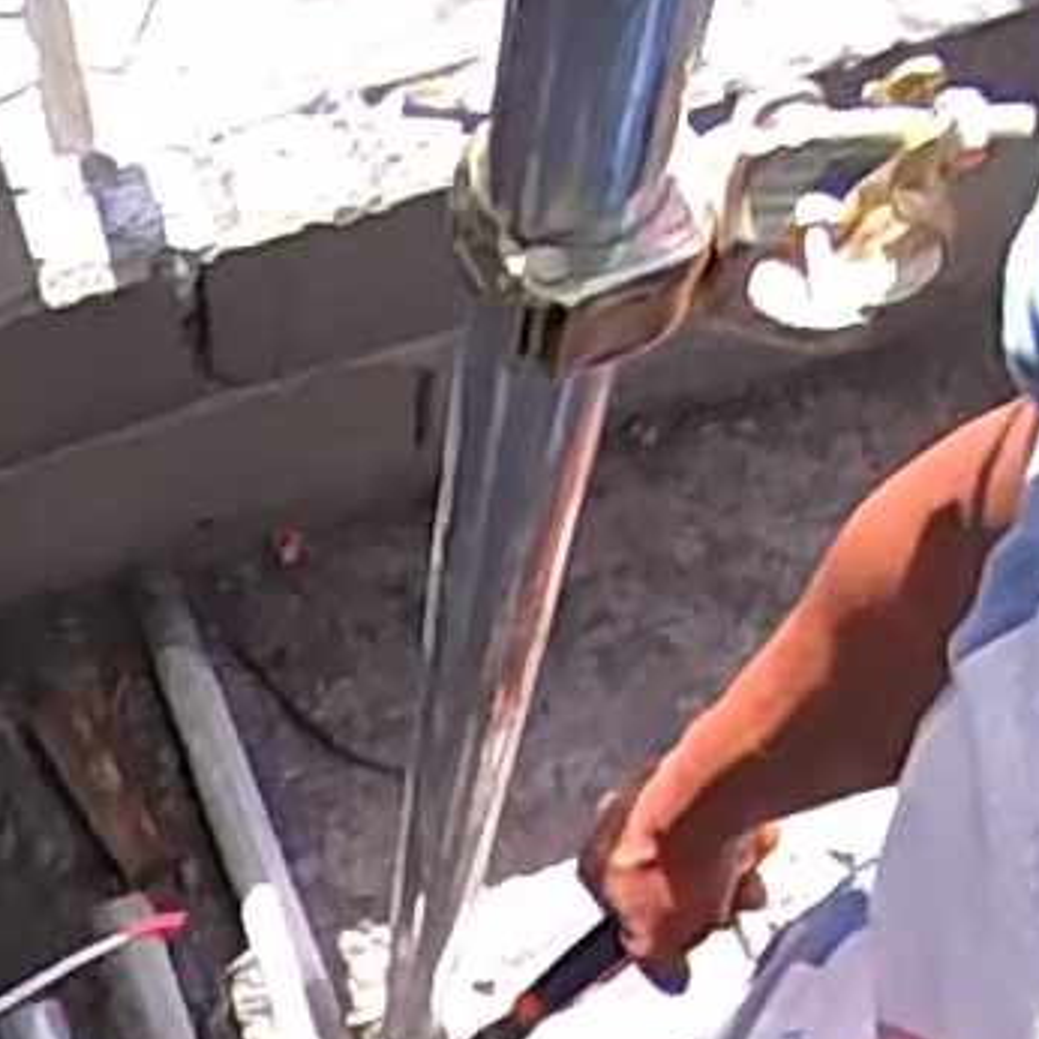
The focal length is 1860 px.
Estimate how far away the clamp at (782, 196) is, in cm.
49.4
